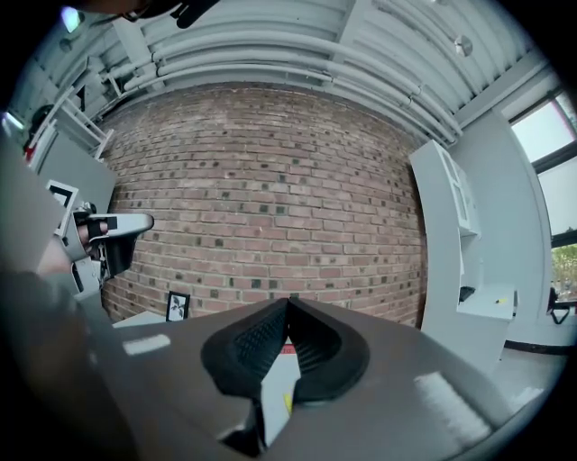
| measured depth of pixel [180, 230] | 56.0 cm |
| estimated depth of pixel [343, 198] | 72.8 cm |
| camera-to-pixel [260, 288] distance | 58.3 cm |
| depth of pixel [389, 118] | 103.6 cm |
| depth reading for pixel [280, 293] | 59.4 cm |
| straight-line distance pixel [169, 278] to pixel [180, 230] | 24.7 cm |
